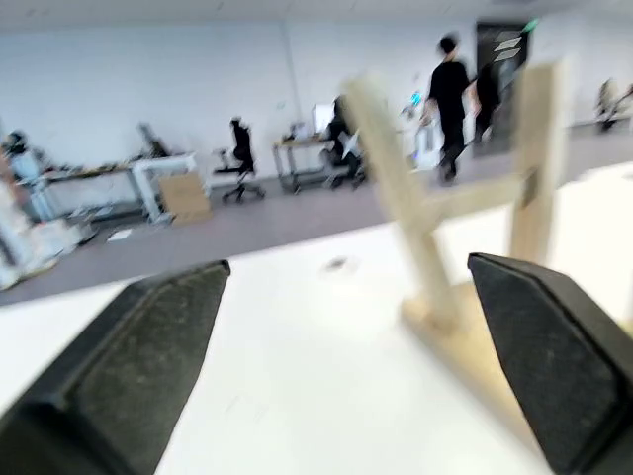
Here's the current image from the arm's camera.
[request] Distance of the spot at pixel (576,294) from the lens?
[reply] 0.063 m.
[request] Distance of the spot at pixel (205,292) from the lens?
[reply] 0.084 m.
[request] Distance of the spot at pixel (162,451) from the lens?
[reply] 0.064 m.
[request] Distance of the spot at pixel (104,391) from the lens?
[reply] 0.051 m.
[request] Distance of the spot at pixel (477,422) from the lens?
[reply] 0.232 m.
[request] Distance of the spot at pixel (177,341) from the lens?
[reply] 0.070 m.
